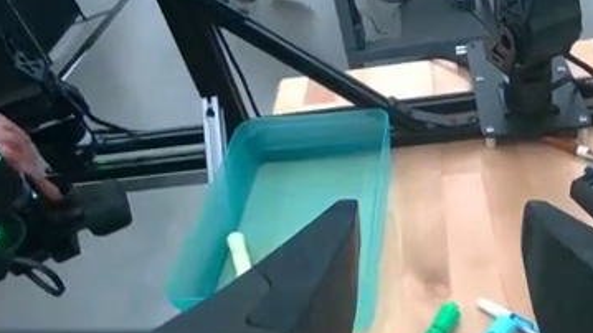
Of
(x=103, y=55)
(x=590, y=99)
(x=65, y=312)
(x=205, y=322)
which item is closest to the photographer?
(x=205, y=322)

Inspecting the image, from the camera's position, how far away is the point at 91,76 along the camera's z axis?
10.031ft

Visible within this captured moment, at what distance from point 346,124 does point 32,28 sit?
3.18m

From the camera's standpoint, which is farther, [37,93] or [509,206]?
[37,93]

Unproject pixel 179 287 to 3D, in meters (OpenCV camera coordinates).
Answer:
(-0.104, 0.111, 0.527)

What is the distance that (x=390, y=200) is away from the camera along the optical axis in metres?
0.60

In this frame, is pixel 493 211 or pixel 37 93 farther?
pixel 37 93

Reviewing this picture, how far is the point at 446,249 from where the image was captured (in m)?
0.52

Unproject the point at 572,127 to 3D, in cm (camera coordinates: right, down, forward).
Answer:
(31.4, -4.4, 56.9)

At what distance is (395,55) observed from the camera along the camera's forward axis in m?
2.10

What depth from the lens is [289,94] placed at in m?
0.81

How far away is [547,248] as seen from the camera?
86mm

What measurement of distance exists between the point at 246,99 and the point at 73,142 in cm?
25.5

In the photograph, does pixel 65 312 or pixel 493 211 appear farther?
pixel 65 312

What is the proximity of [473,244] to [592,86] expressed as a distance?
276mm

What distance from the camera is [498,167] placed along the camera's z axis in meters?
0.58

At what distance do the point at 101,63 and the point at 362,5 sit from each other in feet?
4.96

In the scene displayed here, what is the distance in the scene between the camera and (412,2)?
237.8 centimetres

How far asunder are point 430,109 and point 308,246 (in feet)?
2.04

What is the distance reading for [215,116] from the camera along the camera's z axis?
661 mm

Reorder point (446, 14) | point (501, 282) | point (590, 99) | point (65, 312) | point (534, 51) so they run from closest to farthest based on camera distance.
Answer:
1. point (501, 282)
2. point (534, 51)
3. point (590, 99)
4. point (65, 312)
5. point (446, 14)

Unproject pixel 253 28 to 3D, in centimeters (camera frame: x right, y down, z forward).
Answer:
(-4.4, -15.0, 59.5)

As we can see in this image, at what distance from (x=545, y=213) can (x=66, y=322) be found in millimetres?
1902
